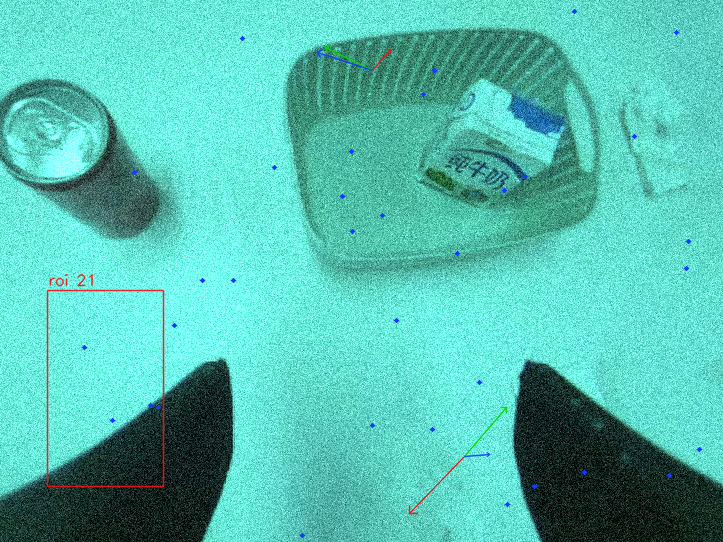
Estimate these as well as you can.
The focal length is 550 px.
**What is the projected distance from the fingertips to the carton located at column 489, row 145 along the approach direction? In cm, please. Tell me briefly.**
Estimated 26.0 cm.

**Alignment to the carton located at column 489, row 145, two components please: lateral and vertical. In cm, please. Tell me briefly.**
It needs 7.7 cm right and 1.4 cm up.

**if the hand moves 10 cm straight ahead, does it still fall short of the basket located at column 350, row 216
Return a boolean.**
True

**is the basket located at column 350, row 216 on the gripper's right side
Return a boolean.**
False

